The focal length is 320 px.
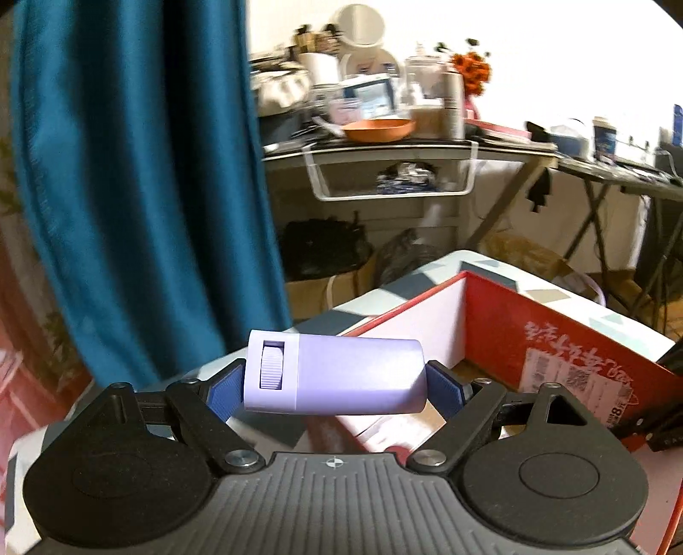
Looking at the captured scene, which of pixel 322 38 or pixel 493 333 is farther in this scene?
pixel 322 38

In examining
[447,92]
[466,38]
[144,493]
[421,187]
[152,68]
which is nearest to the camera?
[144,493]

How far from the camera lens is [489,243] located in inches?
43.16

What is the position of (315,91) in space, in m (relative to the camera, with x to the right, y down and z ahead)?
(-0.057, -0.549, 0.768)

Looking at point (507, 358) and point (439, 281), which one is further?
point (439, 281)

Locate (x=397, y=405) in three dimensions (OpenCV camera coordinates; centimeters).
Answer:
(2.6, 4.9, 12.6)

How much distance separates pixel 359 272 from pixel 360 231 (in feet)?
0.591

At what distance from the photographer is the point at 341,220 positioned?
1.124 meters

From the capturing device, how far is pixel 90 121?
225 millimetres

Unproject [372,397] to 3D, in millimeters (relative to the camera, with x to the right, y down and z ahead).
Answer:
(15, 45, 125)

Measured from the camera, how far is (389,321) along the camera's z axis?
0.275 metres

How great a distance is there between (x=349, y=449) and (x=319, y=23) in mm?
1162

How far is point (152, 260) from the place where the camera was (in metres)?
0.328

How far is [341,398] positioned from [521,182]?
0.770m

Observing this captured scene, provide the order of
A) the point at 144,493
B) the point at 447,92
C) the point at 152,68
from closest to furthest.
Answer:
the point at 144,493 < the point at 152,68 < the point at 447,92

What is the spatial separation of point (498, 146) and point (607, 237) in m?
1.258

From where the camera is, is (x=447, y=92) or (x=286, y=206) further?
(x=286, y=206)

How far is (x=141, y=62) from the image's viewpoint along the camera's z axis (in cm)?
22.2

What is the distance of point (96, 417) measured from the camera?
67mm

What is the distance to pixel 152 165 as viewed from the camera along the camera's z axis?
0.289 metres

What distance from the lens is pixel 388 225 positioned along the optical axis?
45.96 inches

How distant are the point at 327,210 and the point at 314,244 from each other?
24.1cm

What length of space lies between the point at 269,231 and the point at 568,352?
0.538 m
